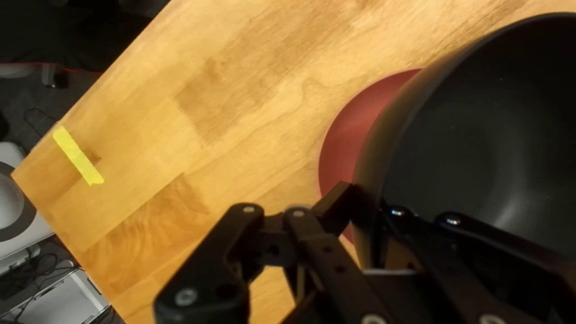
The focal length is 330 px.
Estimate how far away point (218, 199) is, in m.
0.395
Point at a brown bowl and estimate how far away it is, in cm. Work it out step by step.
Pixel: (344, 144)
Edge pixels: (319, 188), (388, 76)
Span in pixels = sqrt((388 - 319)**2 + (188 - 76)**2) = 132 px
Physical span ~ 11.0 cm
Distance from the camera = focal length * physical span / span in pixels = 330 * 11.0 / 132 = 27.5 cm
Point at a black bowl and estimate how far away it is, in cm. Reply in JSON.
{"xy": [467, 135], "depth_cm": 18.4}
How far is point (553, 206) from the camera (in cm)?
18.6
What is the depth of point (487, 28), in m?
0.290
